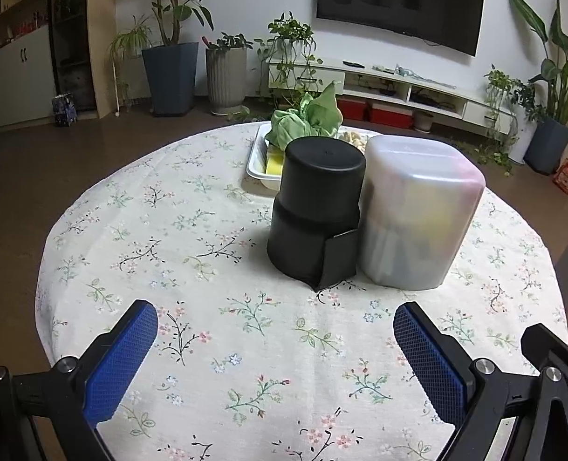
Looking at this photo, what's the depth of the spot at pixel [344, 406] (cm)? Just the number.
18.2
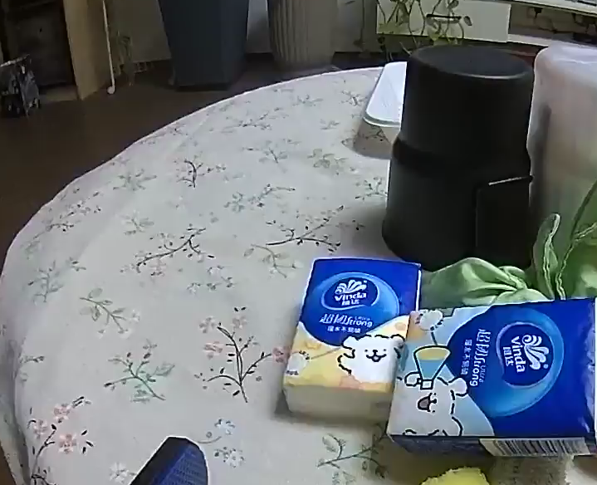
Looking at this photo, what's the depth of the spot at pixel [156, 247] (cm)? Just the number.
32.4
